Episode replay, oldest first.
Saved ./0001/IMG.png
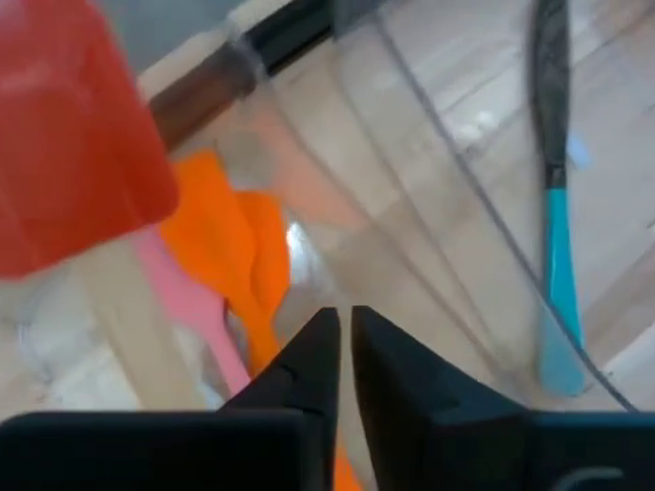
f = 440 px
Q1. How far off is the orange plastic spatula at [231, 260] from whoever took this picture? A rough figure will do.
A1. 213mm.

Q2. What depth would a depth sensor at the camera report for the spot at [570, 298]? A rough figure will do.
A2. 229mm.

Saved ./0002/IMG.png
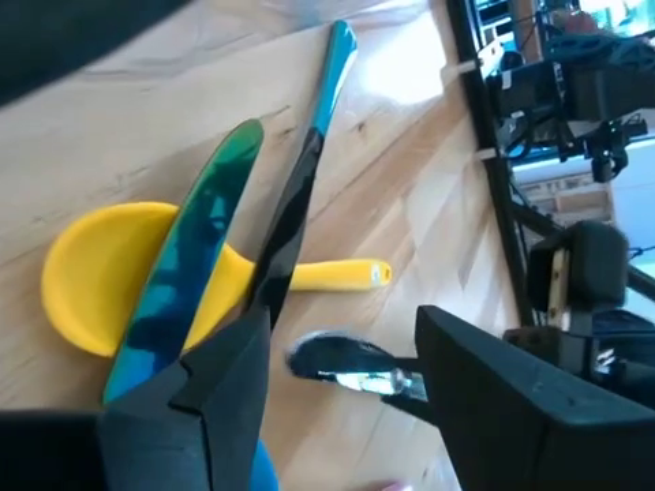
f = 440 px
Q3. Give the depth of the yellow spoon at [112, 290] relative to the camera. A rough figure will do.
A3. 111mm.

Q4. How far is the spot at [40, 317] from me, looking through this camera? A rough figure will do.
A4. 106mm.

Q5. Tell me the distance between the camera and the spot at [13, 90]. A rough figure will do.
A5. 107mm.

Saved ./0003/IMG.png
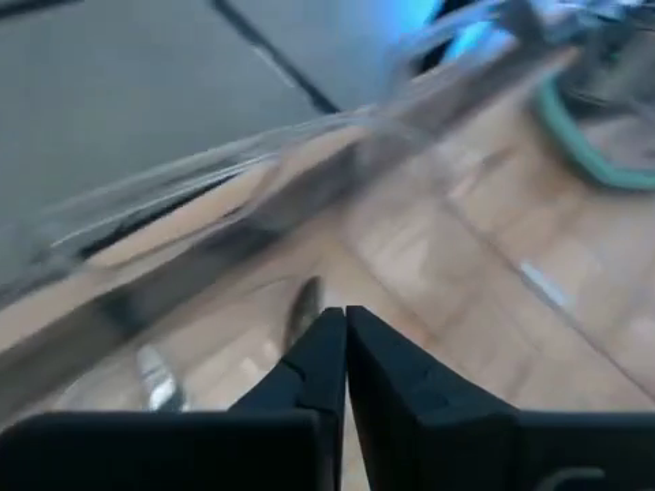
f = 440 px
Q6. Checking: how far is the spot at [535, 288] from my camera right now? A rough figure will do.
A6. 277mm.

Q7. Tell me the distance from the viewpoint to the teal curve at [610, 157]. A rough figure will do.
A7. 324mm.

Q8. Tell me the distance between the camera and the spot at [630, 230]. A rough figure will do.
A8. 327mm.

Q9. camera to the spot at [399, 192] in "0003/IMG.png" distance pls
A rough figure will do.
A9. 283mm.

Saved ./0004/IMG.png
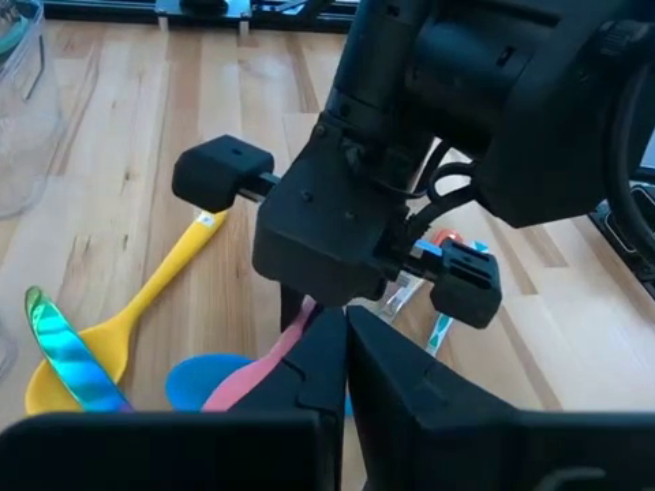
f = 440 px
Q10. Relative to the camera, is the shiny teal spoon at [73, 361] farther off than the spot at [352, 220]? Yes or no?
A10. Yes.

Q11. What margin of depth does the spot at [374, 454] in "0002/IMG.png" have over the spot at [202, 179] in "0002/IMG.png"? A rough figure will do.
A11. 107mm.

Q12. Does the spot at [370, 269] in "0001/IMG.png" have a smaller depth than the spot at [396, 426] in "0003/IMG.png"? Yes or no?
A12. No.

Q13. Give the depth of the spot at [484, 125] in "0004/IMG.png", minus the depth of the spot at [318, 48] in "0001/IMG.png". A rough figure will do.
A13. -90mm.

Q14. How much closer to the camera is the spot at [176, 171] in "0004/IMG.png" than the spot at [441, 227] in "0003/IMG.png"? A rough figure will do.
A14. 38mm.

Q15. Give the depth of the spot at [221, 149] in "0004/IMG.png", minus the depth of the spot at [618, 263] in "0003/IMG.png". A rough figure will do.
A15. -57mm.

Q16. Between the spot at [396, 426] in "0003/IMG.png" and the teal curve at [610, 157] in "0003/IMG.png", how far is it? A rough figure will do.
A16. 334mm.

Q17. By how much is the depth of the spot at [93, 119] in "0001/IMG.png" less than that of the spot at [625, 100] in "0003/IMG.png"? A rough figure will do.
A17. 194mm.

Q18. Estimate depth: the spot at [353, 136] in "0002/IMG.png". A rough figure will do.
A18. 267mm.

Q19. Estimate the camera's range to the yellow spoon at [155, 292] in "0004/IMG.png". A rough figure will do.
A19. 290mm.

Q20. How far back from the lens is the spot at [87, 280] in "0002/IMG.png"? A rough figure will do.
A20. 105mm.

